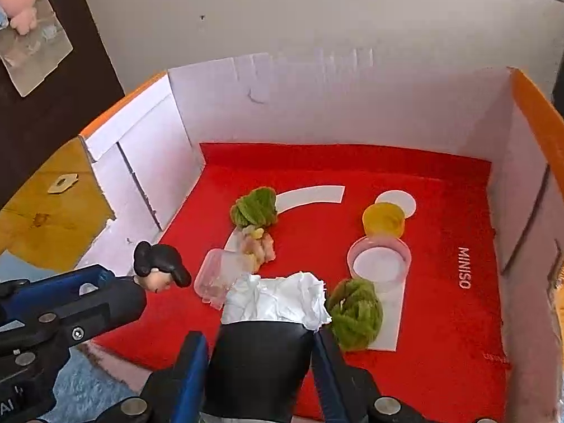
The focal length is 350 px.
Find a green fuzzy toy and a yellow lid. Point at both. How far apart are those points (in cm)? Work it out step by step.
Green fuzzy toy: at (355, 308), depth ≈ 16.8 cm
Yellow lid: at (382, 216), depth ≈ 22.7 cm
Difference across the image ≈ 6.4 cm
Depth difference = 22.7 - 16.8 = 5.9 cm
Straight-line distance = √(difference across the image² + depth difference²) = √(6.4² + 5.9²) = 8.7 cm
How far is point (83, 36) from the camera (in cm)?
112.4
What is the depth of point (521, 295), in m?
0.15
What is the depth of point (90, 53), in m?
1.20
